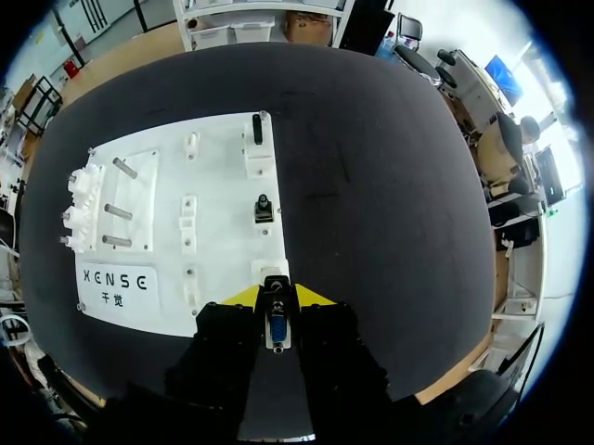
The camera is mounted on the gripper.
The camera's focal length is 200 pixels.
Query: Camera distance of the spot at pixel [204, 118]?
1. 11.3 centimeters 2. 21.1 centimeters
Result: 2
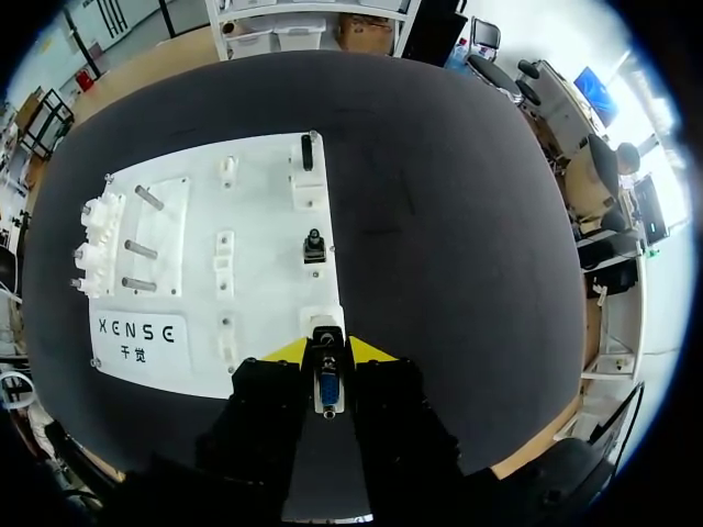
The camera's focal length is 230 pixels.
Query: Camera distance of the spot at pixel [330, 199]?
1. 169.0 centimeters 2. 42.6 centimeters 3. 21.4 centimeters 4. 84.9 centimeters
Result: 3
